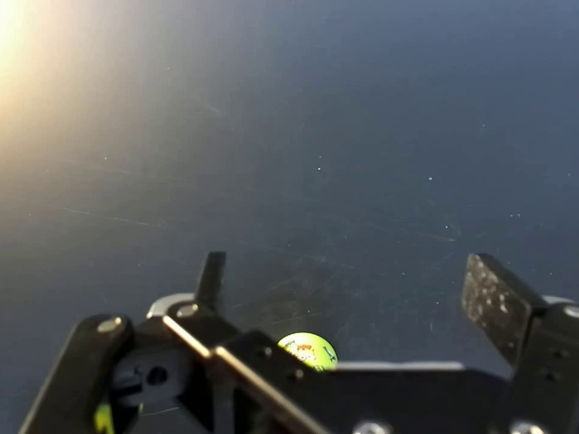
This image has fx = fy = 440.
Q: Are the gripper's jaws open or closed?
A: The gripper is open, with its two jaws spread well apart.
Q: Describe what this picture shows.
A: A black gripper with metal screws is held over a dark, slightly scratched surface, with a small round yellow-green object partly hidden behind it and a bright glare in the upper left corner.
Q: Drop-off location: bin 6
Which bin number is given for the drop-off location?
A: Bin 6
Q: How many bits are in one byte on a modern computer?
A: Eight bits
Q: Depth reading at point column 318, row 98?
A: 46.3 centimetres
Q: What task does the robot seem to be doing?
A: It may be about to pick up the small round yellow-green object, but the photo alone doesn't make the task certain.
